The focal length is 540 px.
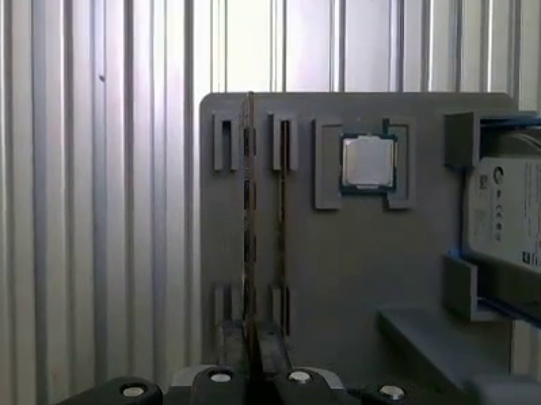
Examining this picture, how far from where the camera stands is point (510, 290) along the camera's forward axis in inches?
12.39

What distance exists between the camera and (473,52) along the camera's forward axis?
0.364m

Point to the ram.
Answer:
(250,207)

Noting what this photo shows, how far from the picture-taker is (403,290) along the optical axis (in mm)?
367

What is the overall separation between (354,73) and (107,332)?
9.33 inches

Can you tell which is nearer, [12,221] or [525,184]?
[525,184]

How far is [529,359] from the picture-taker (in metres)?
0.391

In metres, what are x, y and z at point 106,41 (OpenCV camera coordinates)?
(-0.107, -0.105, 0.336)

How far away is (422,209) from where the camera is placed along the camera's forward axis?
0.363 m

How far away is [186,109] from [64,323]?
0.539ft

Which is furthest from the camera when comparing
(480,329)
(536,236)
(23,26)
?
(480,329)

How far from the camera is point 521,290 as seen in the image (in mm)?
305

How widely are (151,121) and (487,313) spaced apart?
23.7 centimetres

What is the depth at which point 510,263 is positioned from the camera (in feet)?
1.028

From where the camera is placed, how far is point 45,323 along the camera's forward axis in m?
0.348

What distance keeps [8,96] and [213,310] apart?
0.195m

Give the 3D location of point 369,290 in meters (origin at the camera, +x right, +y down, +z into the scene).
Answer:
(0.064, 0.057, 0.364)

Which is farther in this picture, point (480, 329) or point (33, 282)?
point (480, 329)
